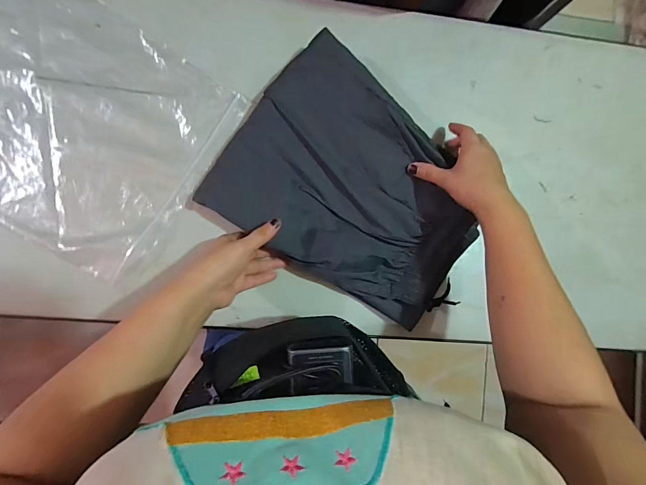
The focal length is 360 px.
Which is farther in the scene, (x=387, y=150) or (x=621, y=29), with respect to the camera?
(x=621, y=29)

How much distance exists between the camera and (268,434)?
20.6 centimetres

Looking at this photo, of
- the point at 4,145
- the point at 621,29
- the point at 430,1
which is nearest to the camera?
the point at 4,145

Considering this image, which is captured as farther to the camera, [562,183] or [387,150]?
[562,183]

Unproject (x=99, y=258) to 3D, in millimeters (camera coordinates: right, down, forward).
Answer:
(-280, 20, 457)

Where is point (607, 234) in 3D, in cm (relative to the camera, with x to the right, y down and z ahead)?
(41.9, -1.2, 52.9)

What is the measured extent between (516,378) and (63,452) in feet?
1.268

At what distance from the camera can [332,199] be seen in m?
0.460

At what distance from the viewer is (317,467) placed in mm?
190

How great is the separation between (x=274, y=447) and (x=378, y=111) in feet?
1.250

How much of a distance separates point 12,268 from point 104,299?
0.387 feet

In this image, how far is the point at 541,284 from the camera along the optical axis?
34.0 centimetres

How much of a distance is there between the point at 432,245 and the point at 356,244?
0.327 feet

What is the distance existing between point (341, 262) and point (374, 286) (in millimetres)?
53

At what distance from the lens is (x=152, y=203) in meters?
0.466

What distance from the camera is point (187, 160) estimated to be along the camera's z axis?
1.555 feet

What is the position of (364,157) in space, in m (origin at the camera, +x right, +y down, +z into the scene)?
(0.052, -0.106, 0.455)

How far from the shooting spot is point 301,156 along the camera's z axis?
0.453 meters

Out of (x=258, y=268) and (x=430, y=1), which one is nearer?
(x=258, y=268)

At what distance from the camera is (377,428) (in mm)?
210

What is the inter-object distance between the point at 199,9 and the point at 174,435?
1.621 feet

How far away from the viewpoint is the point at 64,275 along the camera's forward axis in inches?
17.84

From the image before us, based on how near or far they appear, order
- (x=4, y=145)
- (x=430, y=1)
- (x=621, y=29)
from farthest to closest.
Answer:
(x=621, y=29)
(x=430, y=1)
(x=4, y=145)
